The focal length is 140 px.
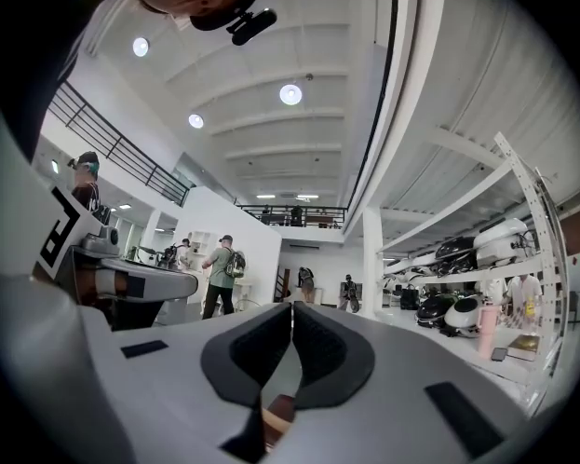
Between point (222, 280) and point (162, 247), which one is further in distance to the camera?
point (162, 247)

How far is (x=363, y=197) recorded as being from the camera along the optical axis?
90.55 inches

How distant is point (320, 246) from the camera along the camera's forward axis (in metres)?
5.458

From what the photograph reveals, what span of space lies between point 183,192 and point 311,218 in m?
4.887

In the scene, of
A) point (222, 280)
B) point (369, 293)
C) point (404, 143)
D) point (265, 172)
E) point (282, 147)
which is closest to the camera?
point (404, 143)

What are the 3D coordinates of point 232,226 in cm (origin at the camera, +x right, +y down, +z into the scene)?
(-156.2, -13.9, 365.8)

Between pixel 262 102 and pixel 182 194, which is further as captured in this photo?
pixel 182 194

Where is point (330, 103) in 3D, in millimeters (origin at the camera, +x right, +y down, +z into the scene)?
(1280, -4079, 3459)

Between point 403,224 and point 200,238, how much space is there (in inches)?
208.15

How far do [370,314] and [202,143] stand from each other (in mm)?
7319

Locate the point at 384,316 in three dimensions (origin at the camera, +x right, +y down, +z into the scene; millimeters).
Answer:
(1101, 992, 1315)

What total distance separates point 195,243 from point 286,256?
3.246 meters

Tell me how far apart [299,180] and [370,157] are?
5513mm

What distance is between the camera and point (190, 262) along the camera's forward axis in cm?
346.9

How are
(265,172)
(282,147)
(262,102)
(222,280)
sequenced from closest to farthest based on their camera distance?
(222,280), (262,102), (282,147), (265,172)

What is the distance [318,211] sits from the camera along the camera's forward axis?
5.370m

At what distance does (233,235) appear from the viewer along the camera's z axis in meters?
3.579

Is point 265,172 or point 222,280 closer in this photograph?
point 222,280

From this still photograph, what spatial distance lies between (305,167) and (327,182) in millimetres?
1428

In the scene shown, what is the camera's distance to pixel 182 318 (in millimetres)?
1893

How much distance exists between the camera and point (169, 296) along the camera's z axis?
0.111 m

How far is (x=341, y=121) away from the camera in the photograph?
3936 mm

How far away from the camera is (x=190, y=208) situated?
4122mm
